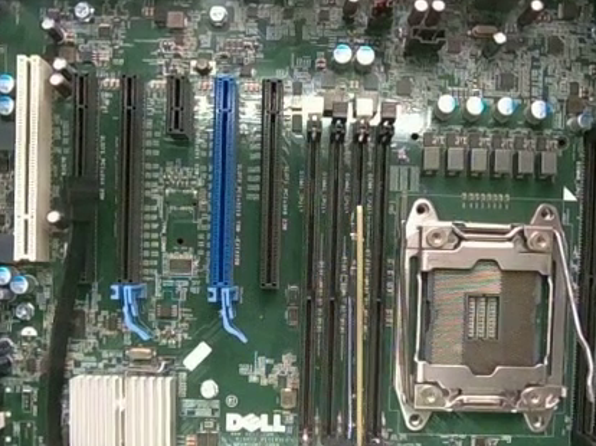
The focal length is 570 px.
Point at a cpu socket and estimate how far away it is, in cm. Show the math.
Pixel: (481, 288)
Endpoints: (478, 411), (484, 224)
Size in pixels = √((484 - 478)² + (411 - 224)²) = 187 px
True size ≈ 8.3 cm
Depth = focal length × true size / size in pixels = 570 × 8.3 / 187 = 25.3 cm
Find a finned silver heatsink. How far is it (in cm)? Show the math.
Pixel: (123, 415)
Endpoints: (69, 424), (174, 424)
Size in pixels = 174 - 69 = 105 px
True size ≈ 4.5 cm
Depth = focal length × true size / size in pixels = 570 × 4.5 / 105 = 24.4 cm
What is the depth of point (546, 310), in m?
0.253
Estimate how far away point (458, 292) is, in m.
0.251
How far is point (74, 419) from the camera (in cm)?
24.4
